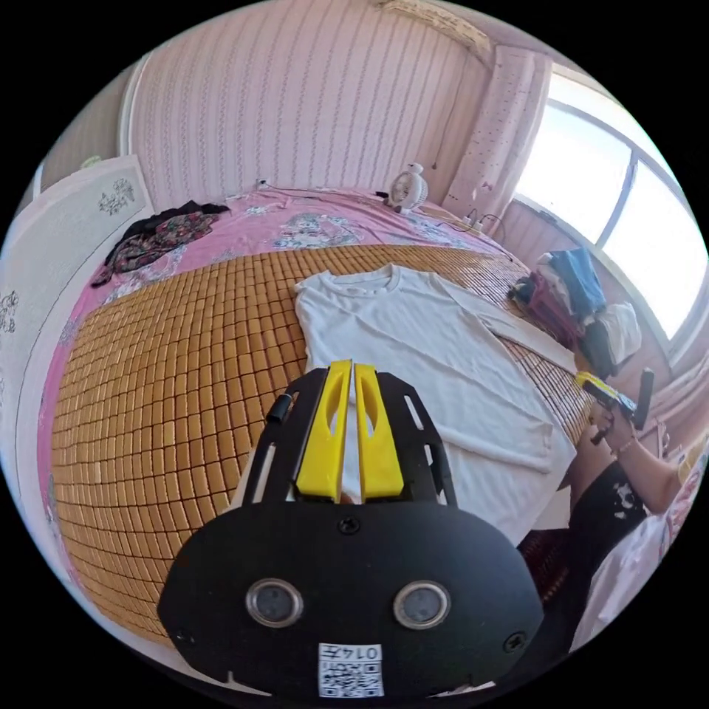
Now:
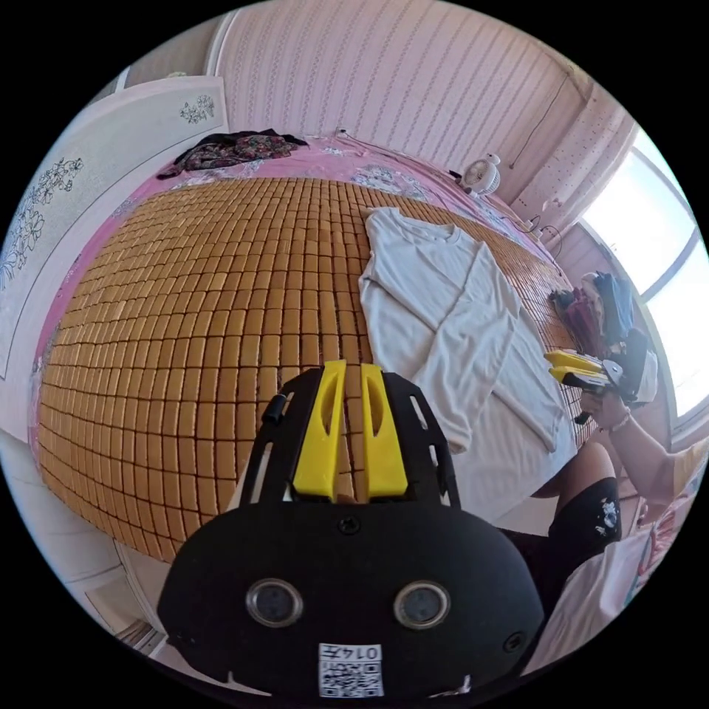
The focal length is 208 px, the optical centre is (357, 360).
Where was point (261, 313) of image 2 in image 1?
[220, 463]
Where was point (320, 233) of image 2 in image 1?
[251, 340]
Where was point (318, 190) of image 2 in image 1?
[242, 274]
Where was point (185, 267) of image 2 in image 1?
[136, 418]
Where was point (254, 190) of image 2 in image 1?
[178, 293]
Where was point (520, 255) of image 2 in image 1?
[467, 261]
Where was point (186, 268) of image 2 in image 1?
[137, 419]
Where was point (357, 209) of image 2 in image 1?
[285, 287]
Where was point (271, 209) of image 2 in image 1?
[197, 318]
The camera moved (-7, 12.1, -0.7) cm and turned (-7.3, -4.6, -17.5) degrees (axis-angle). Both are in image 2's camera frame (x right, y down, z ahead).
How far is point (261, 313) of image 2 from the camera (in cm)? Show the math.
Same point in image 1: (220, 463)
Lens distortion: too large to triangulate
Depth ≈ 27.6 cm
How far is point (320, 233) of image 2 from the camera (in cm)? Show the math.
Same point in image 1: (251, 340)
Lens distortion: too large to triangulate
Depth ≈ 38.2 cm
